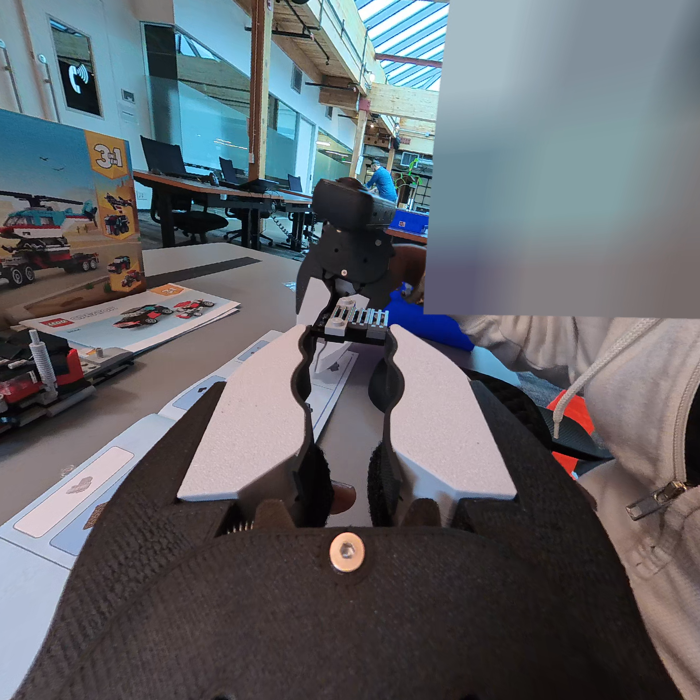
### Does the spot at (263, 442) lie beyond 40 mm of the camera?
Yes

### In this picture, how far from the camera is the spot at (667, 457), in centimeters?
Around 17 cm

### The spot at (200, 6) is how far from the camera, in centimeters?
Around 393 cm

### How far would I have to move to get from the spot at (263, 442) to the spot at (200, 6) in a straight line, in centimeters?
Around 633 cm

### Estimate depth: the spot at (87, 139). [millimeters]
Around 312 mm

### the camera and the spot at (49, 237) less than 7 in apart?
No

